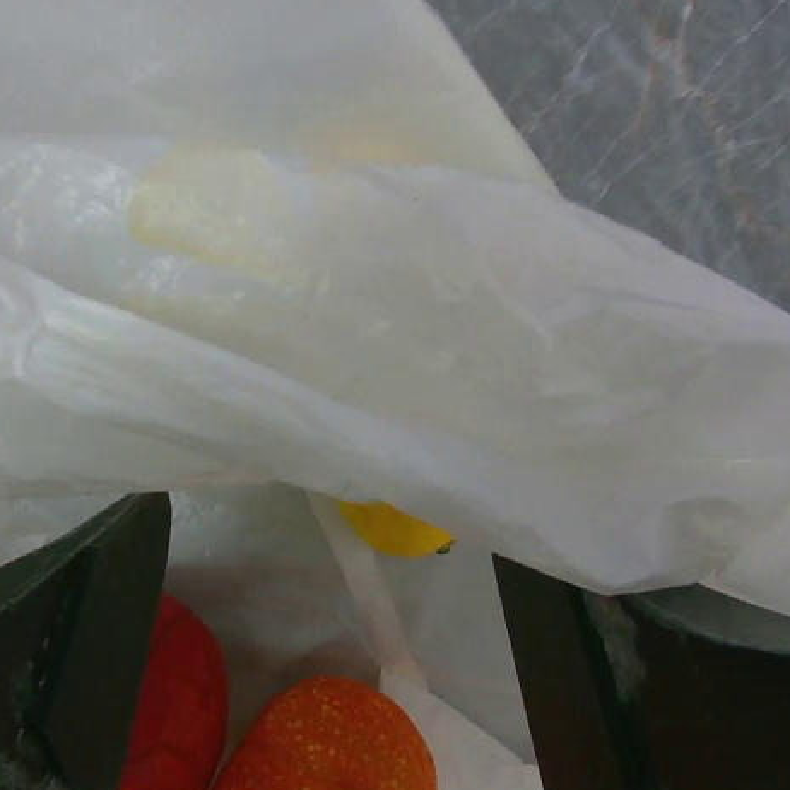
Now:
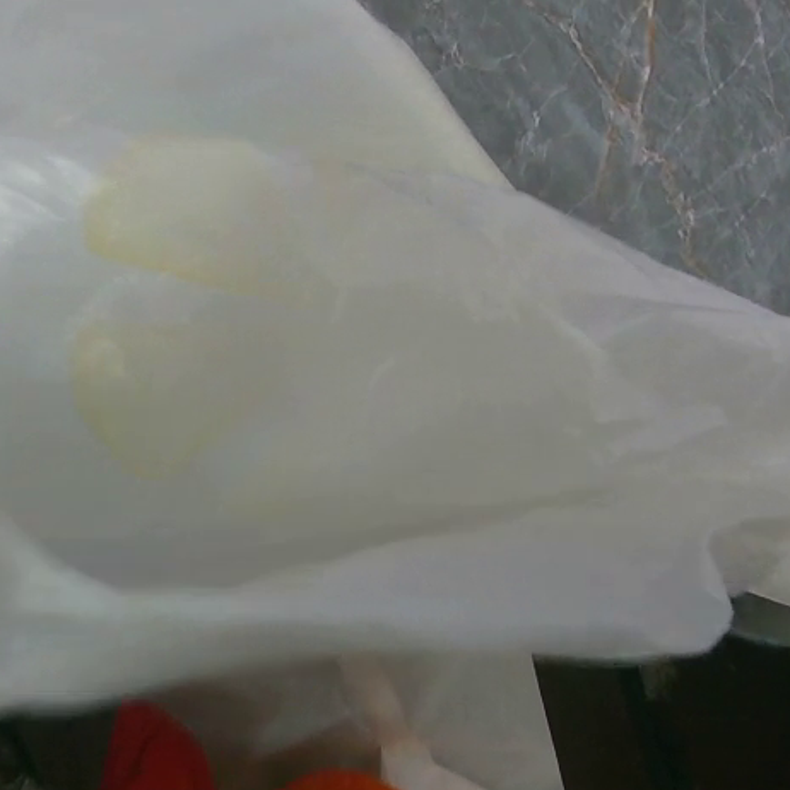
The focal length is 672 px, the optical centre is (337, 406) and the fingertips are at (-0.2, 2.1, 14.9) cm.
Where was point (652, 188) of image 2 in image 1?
[692, 121]
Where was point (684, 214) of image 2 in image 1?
[724, 145]
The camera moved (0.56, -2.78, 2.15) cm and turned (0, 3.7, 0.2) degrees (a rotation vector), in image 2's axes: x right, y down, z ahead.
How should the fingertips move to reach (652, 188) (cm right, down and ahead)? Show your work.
Same point in image 1: (692, 121)
Lens distortion: small
Corrected for the turn = (692, 121) rotated by (0, -3.7, -0.2) degrees = (637, 129)
Disparity in y = 129 − 188 = -59 px
Pixels from centre = 129 − 406 = -277 px
Depth = (focal length × move down − pixels from centre × move ahead) ÷ disparity = (672 × (-2.78) − (-277) × 2.15) ÷ (-59) = (-1868.16 − (-595.55)) ÷ (-59) = -1272.61 ÷ (-59) = 21.6 cm
Right of the camera ≈ 10.2 cm
Down from the camera ≈ -7.1 cm
Offset = (right, down, depth) − fingertips = (10.2, -7.1, 21.6) − (-0.2, 2.1, 14.9) = (10.4, -9.2, 6.7) cm
Between the fingers? no
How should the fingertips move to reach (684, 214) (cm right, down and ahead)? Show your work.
Same point in image 1: (724, 145)
Lens distortion: small
Corrected for the turn = (724, 145) rotated by (0, -3.7, -0.2) degrees = (667, 153)
Disparity in y = 153 − 214 = -61 px
Pixels from centre = 153 − 406 = -253 px
Depth = (focal length × move down − pixels from centre × move ahead) ÷ disparity = (672 × (-2.78) − (-253) × 2.15) ÷ (-61) = (-1868.16 − (-543.95)) ÷ (-61) = -1324.21 ÷ (-61) = 21.7 cm
Right of the camera ≈ 11.3 cm
Down from the camera ≈ -6.3 cm
Offset = (right, down, depth) − fingertips = (11.3, -6.3, 21.7) − (-0.2, 2.1, 14.9) = (11.5, -8.4, 6.8) cm
Between the fingers? no
